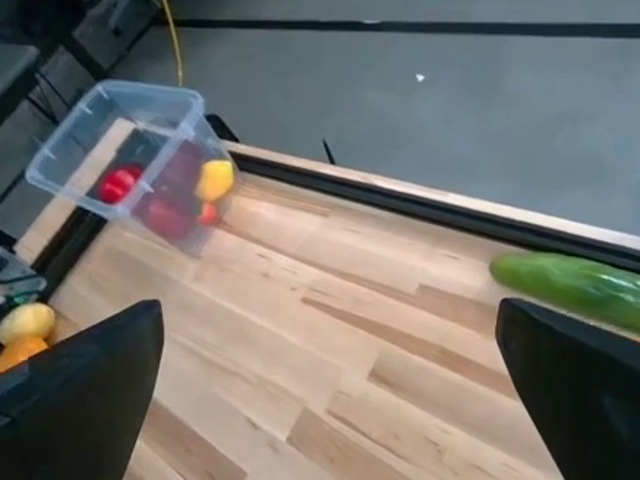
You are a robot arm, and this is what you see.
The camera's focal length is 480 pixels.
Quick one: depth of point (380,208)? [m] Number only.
0.570

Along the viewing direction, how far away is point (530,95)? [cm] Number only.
165.8

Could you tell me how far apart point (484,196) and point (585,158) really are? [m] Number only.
0.307

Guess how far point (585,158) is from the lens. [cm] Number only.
146.3

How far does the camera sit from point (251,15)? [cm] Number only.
267.6

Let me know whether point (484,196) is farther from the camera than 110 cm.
yes

